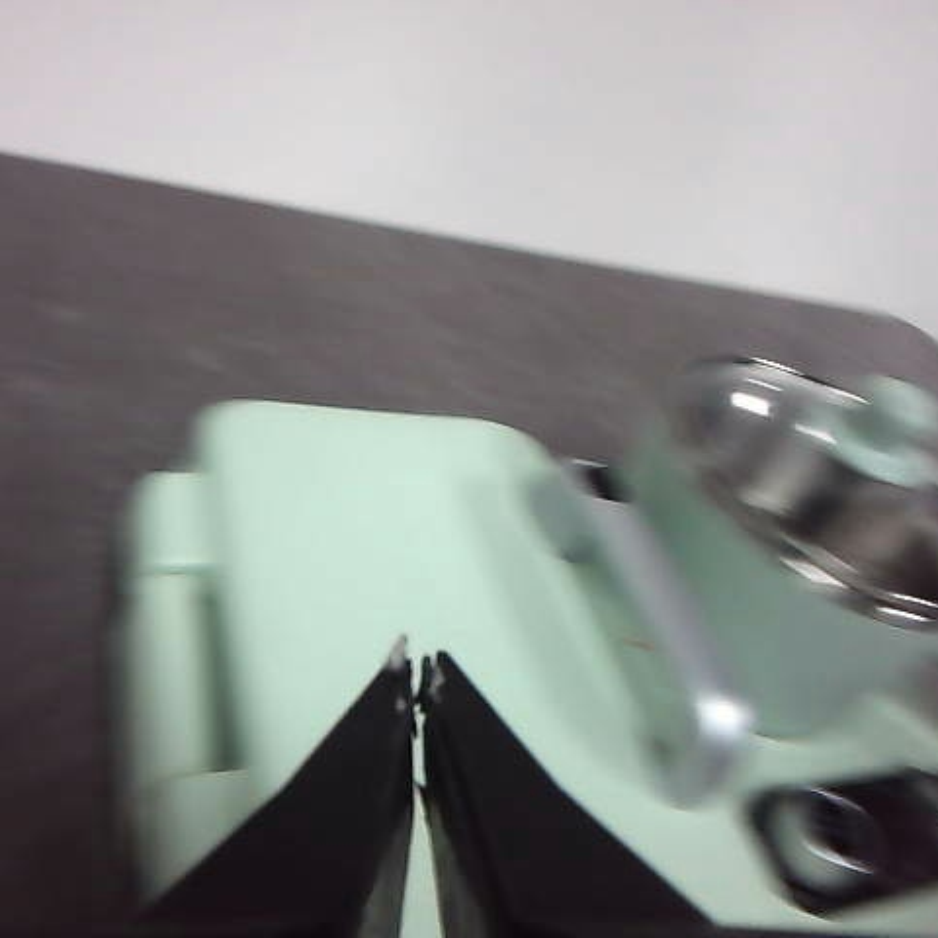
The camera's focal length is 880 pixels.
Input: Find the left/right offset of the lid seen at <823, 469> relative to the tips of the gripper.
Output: Right: 167 millimetres.
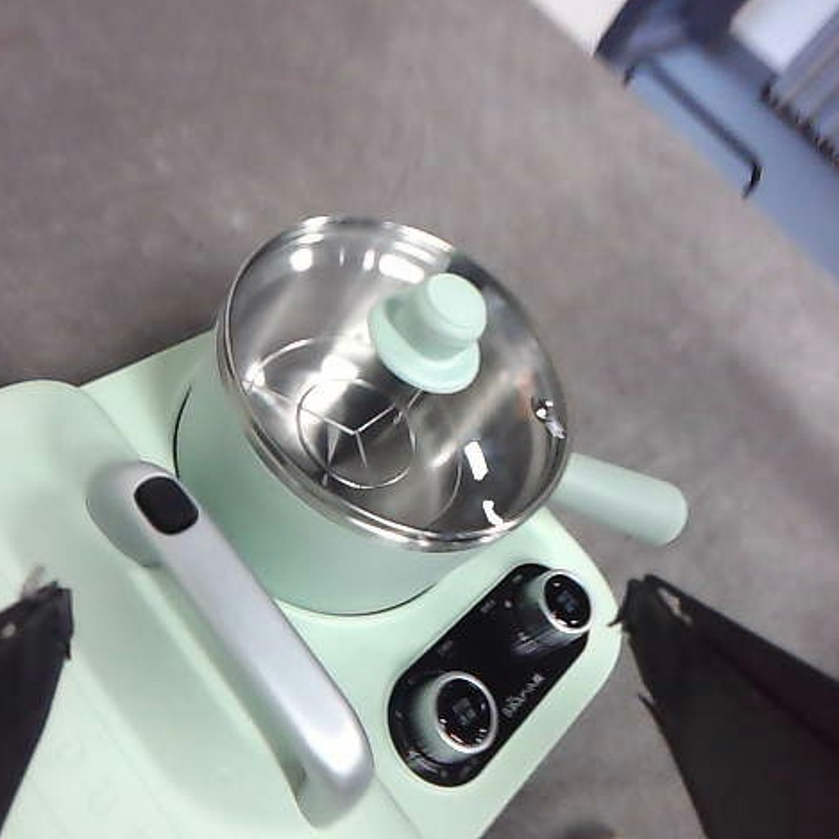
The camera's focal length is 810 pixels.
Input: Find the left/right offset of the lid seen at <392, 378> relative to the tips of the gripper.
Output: Right: 16 millimetres.
